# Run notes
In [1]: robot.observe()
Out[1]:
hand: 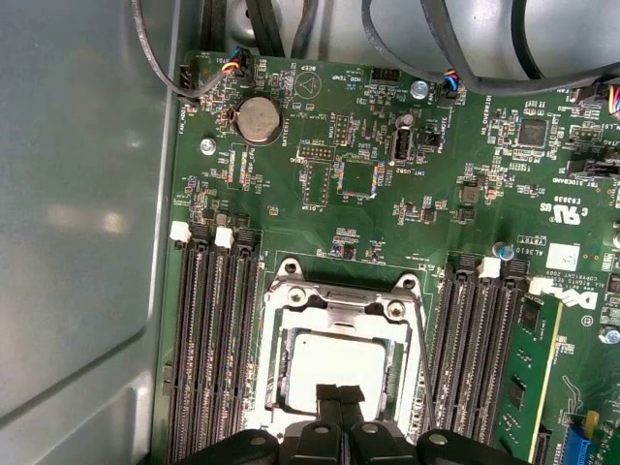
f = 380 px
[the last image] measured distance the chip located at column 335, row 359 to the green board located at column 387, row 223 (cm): 6.8
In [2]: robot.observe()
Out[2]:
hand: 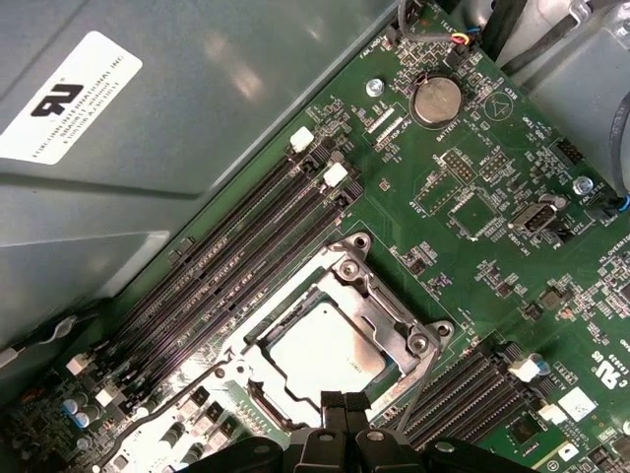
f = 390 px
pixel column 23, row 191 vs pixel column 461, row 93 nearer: pixel column 23, row 191
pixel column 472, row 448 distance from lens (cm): 9.5
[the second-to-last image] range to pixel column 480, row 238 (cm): 17.4
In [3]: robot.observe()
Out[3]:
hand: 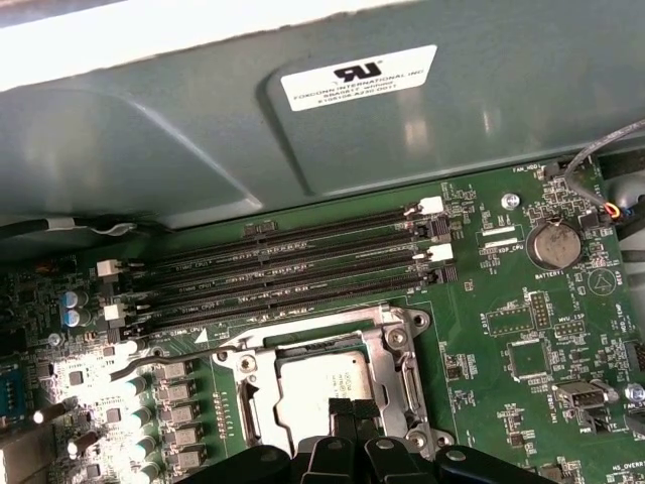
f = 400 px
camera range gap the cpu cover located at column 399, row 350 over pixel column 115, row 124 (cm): 9.5
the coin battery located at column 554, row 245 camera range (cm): 17.6
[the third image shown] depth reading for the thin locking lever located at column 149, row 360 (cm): 18.8
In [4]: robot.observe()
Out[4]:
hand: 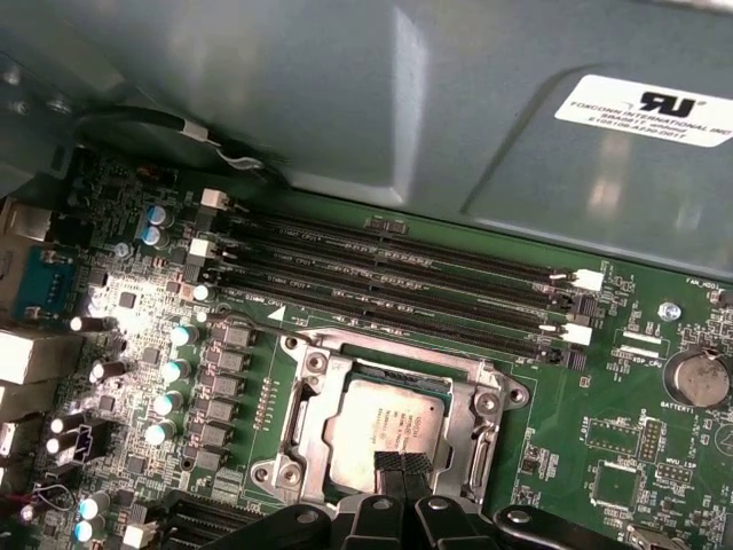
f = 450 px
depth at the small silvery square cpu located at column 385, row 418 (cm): 17.7
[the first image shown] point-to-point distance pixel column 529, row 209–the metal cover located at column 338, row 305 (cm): 9.6
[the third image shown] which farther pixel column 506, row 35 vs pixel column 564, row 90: pixel column 564, row 90
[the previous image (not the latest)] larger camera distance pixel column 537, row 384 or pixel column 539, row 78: pixel column 537, row 384
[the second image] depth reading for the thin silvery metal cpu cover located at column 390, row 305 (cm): 17.5
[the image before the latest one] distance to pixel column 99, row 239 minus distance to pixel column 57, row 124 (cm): 10.9
